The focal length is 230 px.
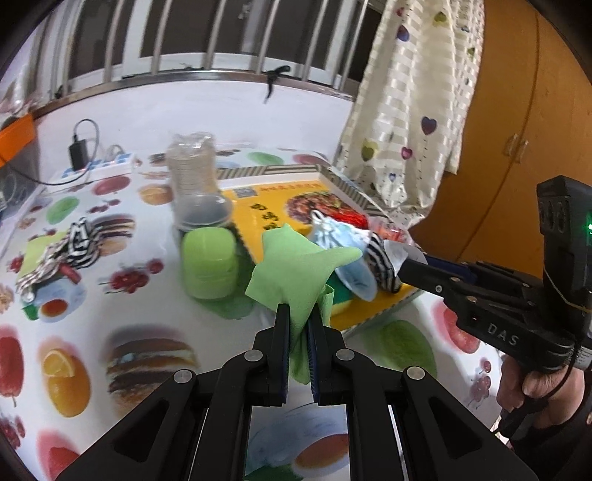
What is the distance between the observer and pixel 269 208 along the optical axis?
0.350 meters

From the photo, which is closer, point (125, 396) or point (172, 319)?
point (125, 396)

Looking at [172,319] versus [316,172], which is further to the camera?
[316,172]

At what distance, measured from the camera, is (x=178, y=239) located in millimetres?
271

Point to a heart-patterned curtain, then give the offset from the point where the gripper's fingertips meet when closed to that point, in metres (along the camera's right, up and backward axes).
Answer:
[414, 104], offset (0.406, 0.537, -0.449)

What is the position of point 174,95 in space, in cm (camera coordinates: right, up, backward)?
(-30.2, 39.1, -41.1)

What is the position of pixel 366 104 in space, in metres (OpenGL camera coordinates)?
(0.232, 0.478, -0.601)

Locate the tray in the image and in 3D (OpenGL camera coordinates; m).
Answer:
[266,192], at (-0.051, 0.104, -0.388)

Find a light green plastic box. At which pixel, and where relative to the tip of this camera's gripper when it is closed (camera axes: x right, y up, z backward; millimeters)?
(209, 266), offset (-71, 22, -51)

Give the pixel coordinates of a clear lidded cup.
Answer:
[204, 211]

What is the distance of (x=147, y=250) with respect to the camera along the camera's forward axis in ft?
0.799

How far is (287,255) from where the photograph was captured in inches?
5.14

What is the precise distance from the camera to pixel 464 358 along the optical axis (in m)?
0.208

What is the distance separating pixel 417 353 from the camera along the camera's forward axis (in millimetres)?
210

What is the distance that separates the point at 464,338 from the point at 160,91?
77.5 centimetres

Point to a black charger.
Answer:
[79,155]

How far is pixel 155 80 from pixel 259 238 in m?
0.504

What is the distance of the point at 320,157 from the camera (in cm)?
58.7

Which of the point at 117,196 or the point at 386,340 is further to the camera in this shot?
the point at 117,196

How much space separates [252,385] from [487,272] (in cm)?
18.7

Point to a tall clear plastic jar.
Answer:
(192, 162)

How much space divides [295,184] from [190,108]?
1.181 ft

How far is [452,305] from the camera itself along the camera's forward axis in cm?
11.0
